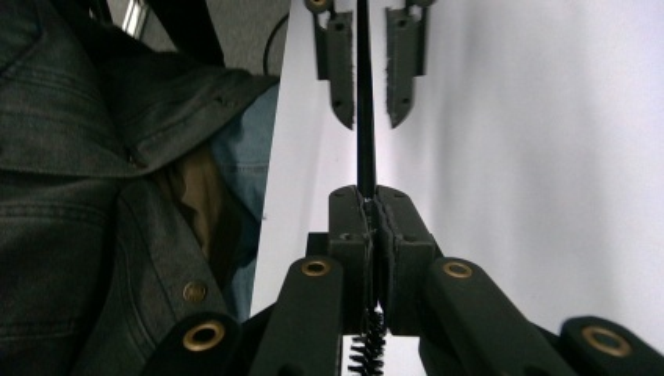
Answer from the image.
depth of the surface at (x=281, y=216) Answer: 21.5 cm
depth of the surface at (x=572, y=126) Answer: 20.2 cm
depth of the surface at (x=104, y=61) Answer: 34.9 cm
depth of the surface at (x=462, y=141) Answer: 21.1 cm
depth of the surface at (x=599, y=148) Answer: 19.6 cm
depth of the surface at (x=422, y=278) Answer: 7.2 cm
